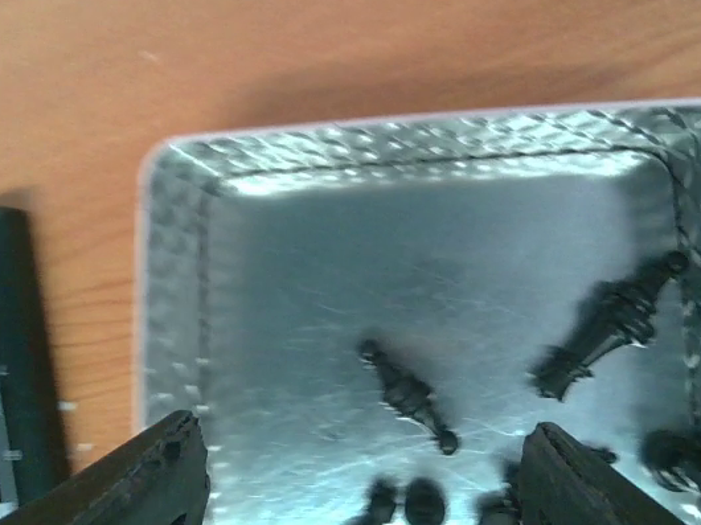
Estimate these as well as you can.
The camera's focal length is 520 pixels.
The toppled black chessman seen at (406, 394) lies at roughly 18 centimeters from the camera.
The small black pawn seen at (423, 497) lies at roughly 18 centimeters from the camera.
Measured left/right from the fingertips, the small black pawn seen at (423, 497) sits 2 centimeters right.
